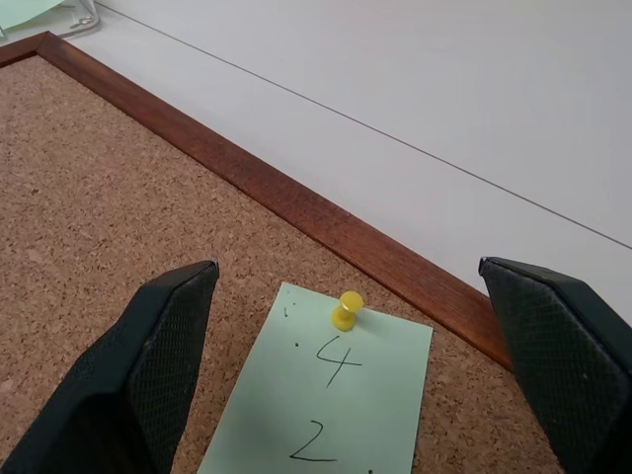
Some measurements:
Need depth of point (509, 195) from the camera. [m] That's 0.179 m.
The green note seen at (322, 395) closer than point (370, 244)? Yes
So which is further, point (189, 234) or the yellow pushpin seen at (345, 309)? Point (189, 234) is the more distant one.
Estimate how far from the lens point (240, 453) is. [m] Looks like 0.098 m.
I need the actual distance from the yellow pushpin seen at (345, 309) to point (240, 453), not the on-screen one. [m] About 0.047 m, straight-line.
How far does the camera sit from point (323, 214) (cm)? I'd estimate 14.7 cm.
